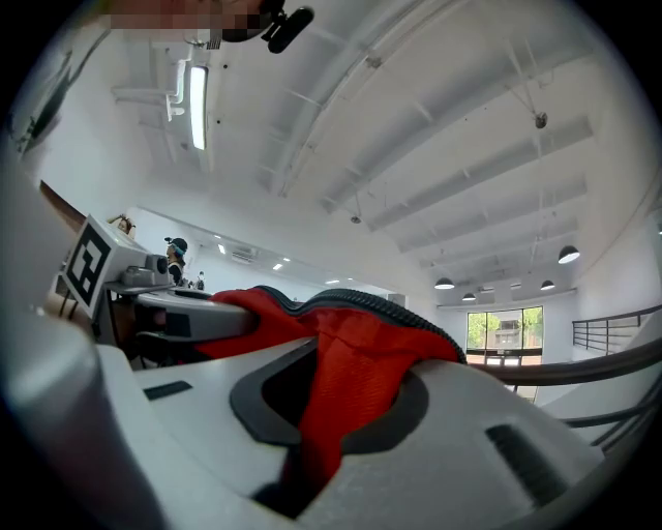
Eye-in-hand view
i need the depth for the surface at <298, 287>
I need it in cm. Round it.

That's 832 centimeters.

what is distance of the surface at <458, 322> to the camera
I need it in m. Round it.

I'd say 5.91 meters.

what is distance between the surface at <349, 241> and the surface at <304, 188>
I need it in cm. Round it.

~178 centimeters

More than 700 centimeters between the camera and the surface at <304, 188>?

No.

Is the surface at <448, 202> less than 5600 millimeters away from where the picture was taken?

Yes.

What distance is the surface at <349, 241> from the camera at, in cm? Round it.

About 419 centimeters.

